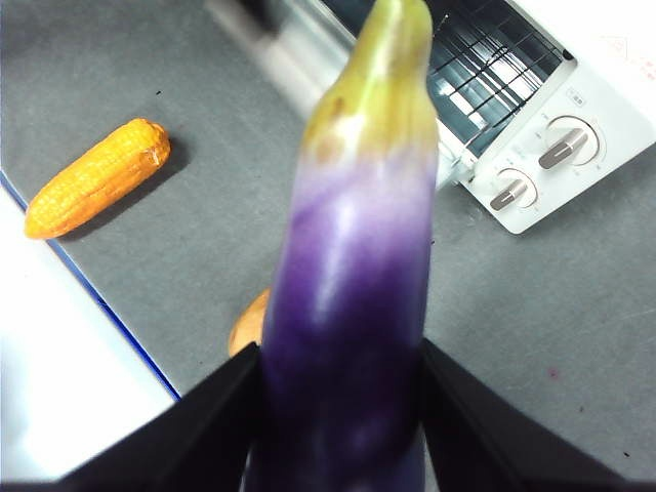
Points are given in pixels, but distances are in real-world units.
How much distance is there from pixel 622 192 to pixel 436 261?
0.753ft

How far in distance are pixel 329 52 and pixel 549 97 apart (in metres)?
0.250

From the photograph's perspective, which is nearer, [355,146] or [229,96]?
[355,146]

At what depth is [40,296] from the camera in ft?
1.237

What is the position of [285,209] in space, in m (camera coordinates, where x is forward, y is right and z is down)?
(0.433, -0.048, -0.033)

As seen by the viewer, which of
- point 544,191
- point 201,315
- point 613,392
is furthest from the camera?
point 613,392

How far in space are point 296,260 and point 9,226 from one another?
397mm

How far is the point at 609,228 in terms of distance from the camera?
47.9 centimetres

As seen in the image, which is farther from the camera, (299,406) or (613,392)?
(613,392)

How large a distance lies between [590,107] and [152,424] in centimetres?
30.3

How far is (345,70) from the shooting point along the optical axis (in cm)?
10.9

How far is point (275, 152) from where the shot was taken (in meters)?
0.451

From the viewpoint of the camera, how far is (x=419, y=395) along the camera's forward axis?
0.107 metres

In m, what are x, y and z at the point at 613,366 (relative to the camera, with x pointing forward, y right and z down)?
(0.431, 0.257, 0.113)

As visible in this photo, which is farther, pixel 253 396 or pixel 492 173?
pixel 492 173

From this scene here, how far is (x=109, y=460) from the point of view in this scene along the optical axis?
0.071m

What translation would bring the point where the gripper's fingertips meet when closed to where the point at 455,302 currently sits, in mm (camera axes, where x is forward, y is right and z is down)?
(306, 110, 25)

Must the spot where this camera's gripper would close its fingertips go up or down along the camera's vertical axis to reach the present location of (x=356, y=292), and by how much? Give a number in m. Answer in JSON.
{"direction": "up", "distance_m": 0.020}

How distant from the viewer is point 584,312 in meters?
0.445

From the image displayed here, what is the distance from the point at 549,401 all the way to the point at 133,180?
41.1cm

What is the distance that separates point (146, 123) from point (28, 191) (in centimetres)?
12.0

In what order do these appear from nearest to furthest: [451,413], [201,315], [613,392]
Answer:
[451,413] → [201,315] → [613,392]

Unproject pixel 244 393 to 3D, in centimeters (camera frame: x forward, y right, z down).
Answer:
(10.0, -2.0, 3.2)

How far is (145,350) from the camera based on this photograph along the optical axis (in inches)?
14.81

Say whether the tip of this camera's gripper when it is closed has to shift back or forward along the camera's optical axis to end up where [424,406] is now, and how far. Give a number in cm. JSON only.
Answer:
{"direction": "back", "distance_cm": 1.8}

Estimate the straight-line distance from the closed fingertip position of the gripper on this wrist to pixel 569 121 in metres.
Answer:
0.261

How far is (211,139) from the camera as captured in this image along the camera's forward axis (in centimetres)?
44.4
